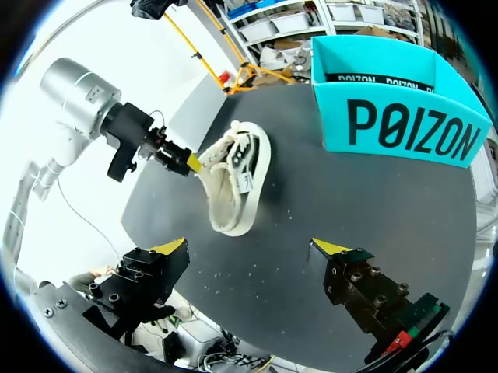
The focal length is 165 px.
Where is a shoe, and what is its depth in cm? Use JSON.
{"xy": [234, 175], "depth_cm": 28.4}
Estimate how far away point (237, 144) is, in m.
0.301
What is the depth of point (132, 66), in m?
0.946
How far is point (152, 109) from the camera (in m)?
1.289
